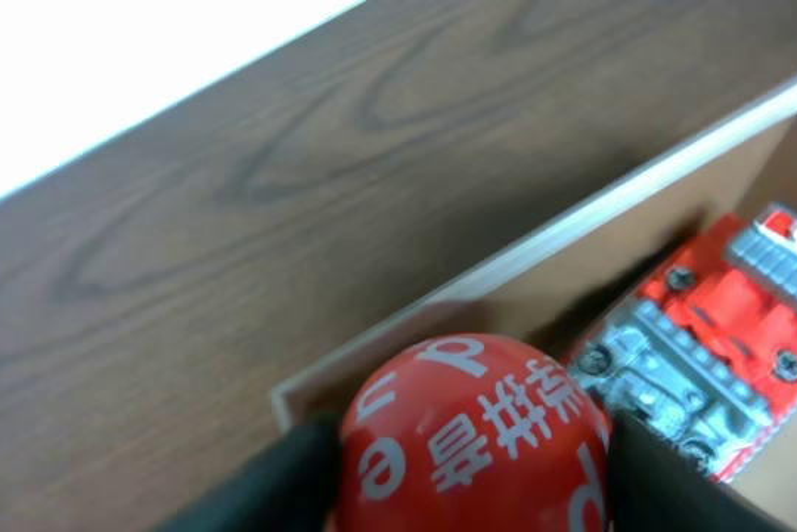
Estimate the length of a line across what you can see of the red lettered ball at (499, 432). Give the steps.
Physical size ≈ 4.7 cm
Opposite edges: (343, 432), (604, 432)
Size in the image = 604 - 343 = 261 px
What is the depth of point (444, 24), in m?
0.321
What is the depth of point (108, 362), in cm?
25.4
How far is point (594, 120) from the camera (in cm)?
26.9
